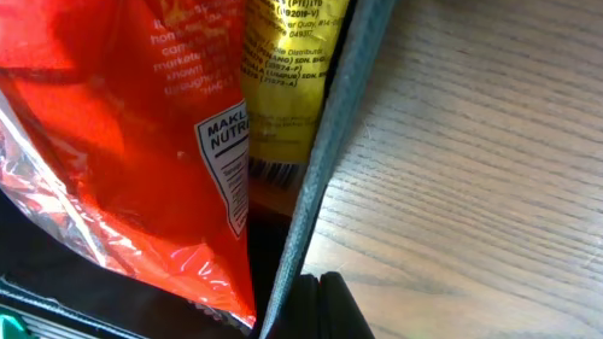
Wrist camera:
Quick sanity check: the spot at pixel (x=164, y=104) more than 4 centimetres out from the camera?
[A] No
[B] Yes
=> B
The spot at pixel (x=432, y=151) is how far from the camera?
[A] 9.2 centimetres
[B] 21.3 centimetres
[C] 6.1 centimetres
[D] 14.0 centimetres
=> D
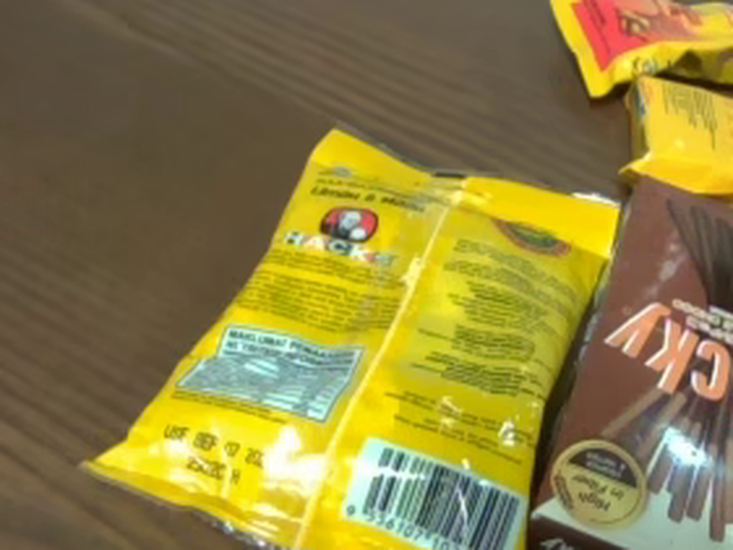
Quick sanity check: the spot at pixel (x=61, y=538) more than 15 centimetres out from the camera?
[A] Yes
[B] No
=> A
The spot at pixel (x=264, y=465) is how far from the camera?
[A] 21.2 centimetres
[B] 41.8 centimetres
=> A
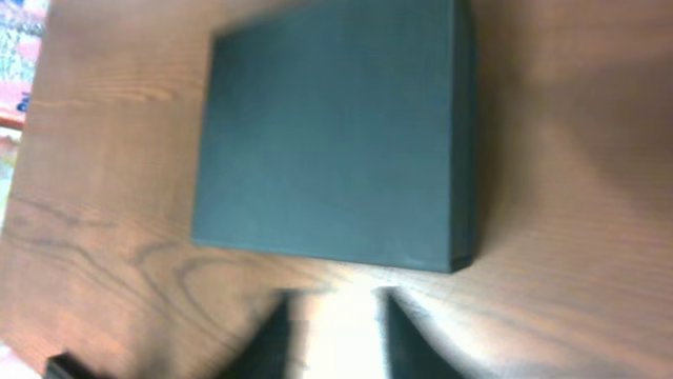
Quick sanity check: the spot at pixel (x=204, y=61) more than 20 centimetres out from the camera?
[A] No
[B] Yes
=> B
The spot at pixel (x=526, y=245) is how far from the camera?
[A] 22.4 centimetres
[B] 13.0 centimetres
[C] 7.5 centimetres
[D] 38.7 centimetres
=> A
